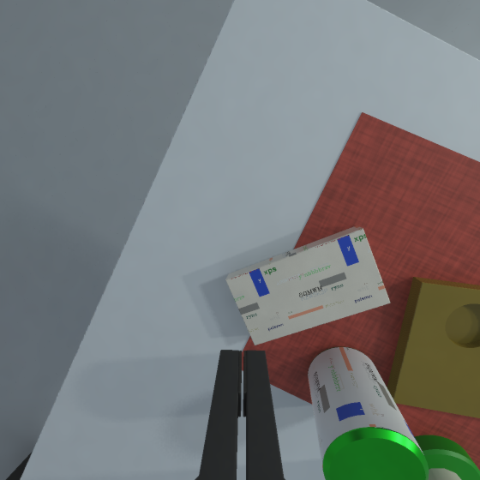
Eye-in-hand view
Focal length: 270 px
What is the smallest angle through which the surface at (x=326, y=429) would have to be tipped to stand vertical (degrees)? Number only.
0
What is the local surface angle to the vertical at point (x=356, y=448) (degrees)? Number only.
90
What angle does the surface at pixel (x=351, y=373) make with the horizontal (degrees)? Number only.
90
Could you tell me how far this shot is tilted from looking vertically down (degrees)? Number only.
13
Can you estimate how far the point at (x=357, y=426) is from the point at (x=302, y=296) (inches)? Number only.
4
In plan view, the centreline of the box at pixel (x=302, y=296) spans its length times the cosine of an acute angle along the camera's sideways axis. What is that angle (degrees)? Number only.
23
